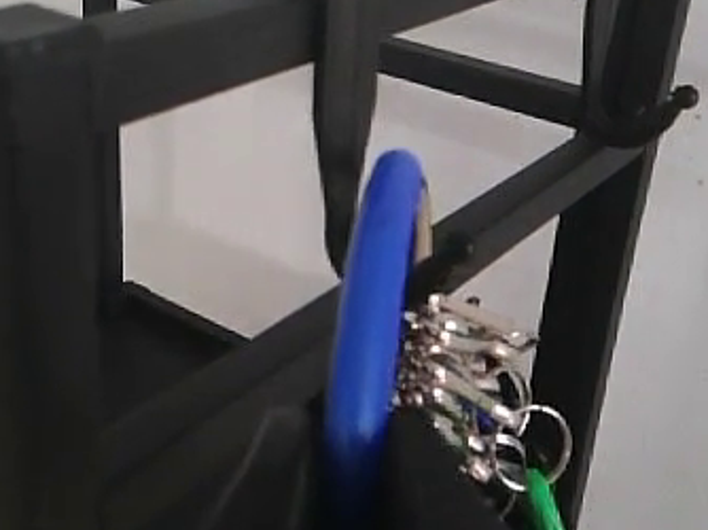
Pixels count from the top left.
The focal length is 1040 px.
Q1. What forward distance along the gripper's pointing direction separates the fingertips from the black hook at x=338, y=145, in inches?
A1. The black hook at x=338, y=145 is 1.6 in ahead.

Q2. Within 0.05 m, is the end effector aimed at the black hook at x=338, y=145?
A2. Yep

